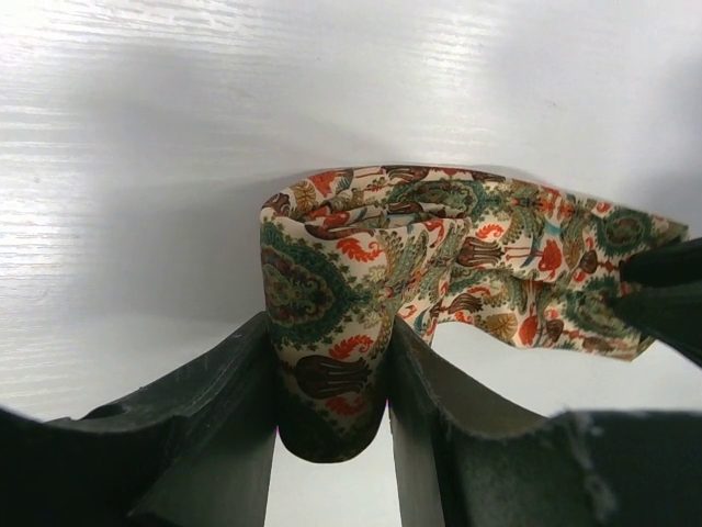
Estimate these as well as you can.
Which one is closer up, the spot at pixel (360, 295) or the spot at pixel (301, 70)?
[a] the spot at pixel (360, 295) [b] the spot at pixel (301, 70)
[a] the spot at pixel (360, 295)

Which one is closer up, the spot at pixel (204, 475) or the spot at pixel (83, 69)?
[a] the spot at pixel (204, 475) [b] the spot at pixel (83, 69)
[a] the spot at pixel (204, 475)

Which one is closer up, the spot at pixel (131, 88) or the spot at pixel (667, 301)?
[a] the spot at pixel (131, 88) [b] the spot at pixel (667, 301)
[a] the spot at pixel (131, 88)

Work out how far the spot at pixel (377, 79) is from the camera's viewpoint.
[a] 0.092 m [b] 0.163 m
[b] 0.163 m

How far are the spot at pixel (360, 295) and the spot at pixel (83, 69) from each other?
[a] 0.061 m [b] 0.100 m
[b] 0.100 m

How far do you reckon the spot at pixel (301, 70) is from the spot at pixel (377, 79)?
[a] 0.013 m [b] 0.006 m [c] 0.027 m
[c] 0.027 m

Roughly how far is the spot at pixel (131, 88) from the spot at pixel (667, 301) in the actual scene?
[a] 0.156 m [b] 0.222 m [c] 0.318 m [d] 0.109 m
[b] 0.222 m

